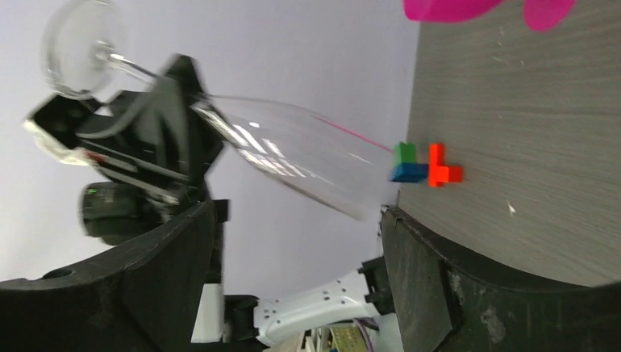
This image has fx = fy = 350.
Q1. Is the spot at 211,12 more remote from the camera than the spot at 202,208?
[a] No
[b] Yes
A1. b

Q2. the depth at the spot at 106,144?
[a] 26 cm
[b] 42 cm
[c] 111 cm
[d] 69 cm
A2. a

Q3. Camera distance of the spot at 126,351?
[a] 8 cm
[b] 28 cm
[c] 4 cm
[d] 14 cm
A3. a

